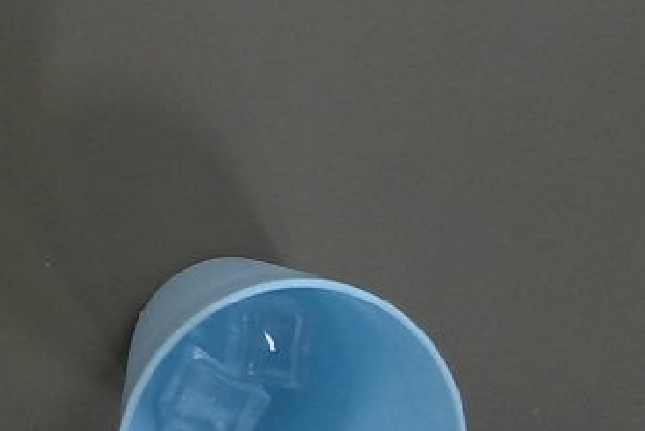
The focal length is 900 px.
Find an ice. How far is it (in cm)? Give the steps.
Position in the image: (211, 410)
Edges: (164, 384), (254, 429)
Apparent span = sqrt((254 - 164)^2 + (429 - 384)^2) = 101 px
Actual span: about 2.9 cm
Depth = focal length * actual span / apparent span = 900 * 2.9 / 101 = 25.8 cm
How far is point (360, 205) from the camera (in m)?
0.28
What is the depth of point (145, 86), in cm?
26.6
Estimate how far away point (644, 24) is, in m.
0.29
